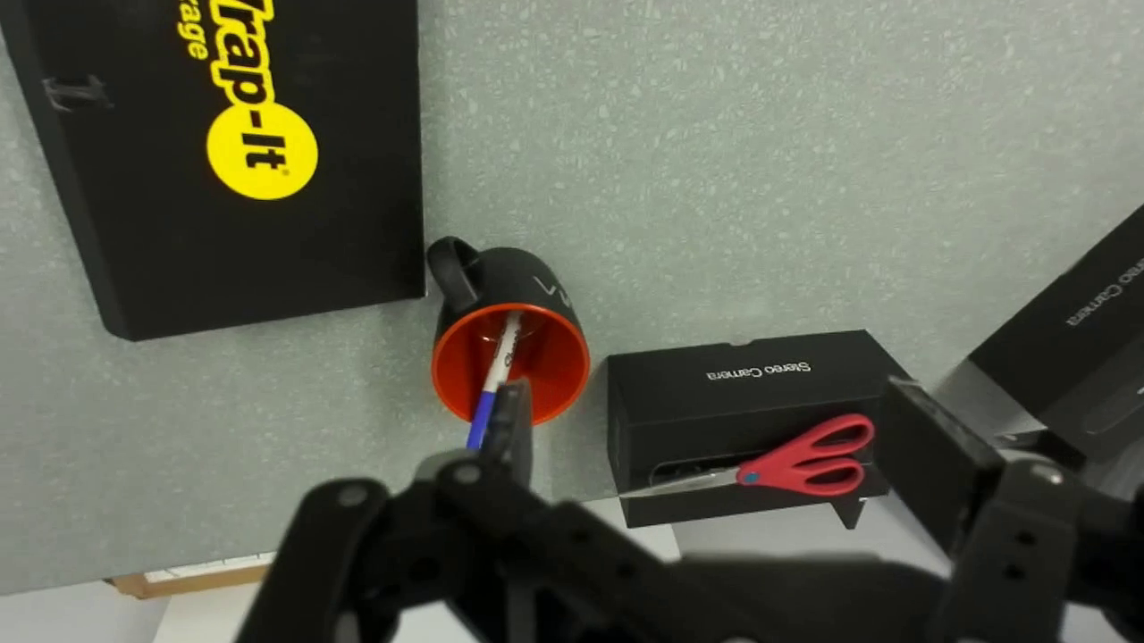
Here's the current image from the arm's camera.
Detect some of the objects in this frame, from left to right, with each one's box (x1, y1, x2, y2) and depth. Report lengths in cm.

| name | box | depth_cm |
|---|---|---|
| black Wrap-It box | [0, 0, 425, 339] | 32.5 |
| black mug | [427, 237, 591, 424] | 36.1 |
| black Wrap-It box | [606, 330, 906, 529] | 42.2 |
| red scissors | [619, 413, 875, 498] | 45.3 |

